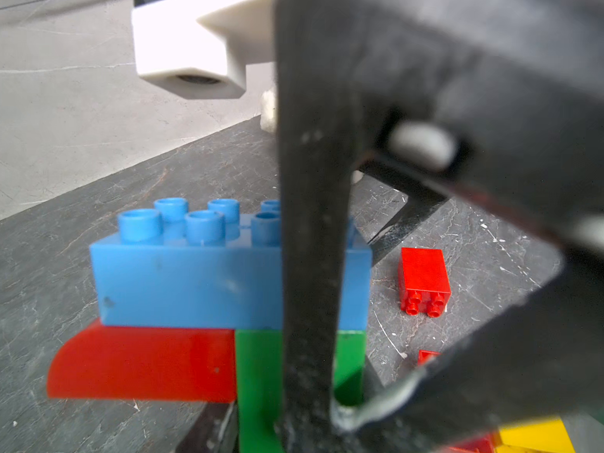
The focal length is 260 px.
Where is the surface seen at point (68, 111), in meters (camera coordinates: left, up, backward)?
(0.374, 0.173, -0.406)

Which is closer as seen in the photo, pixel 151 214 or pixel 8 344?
pixel 151 214

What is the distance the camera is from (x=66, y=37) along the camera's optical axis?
1.189 feet

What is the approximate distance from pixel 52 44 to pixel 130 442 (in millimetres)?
484

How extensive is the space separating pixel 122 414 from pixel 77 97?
442 mm

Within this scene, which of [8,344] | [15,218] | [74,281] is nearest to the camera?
[8,344]

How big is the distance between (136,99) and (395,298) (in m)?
0.501

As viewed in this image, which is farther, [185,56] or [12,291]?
[12,291]

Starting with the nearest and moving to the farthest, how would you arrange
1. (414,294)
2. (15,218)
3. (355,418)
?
(355,418)
(414,294)
(15,218)

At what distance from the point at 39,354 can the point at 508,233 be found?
1.510 feet

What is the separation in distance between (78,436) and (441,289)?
0.287 metres

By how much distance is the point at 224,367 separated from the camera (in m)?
0.063

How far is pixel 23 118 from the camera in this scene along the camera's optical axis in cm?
38.6

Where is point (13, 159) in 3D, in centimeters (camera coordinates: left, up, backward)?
(45.9, 10.0, -40.5)

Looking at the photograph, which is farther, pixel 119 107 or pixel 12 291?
pixel 119 107

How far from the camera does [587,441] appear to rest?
0.160 metres

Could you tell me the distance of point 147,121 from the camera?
466mm

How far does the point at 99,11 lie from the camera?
36.3cm

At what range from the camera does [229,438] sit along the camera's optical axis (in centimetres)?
6.6

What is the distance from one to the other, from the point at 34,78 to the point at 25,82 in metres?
0.014

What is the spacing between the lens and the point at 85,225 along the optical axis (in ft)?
1.196

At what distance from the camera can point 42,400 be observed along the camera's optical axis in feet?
0.713

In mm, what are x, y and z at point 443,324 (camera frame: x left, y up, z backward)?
(-113, -72, -212)
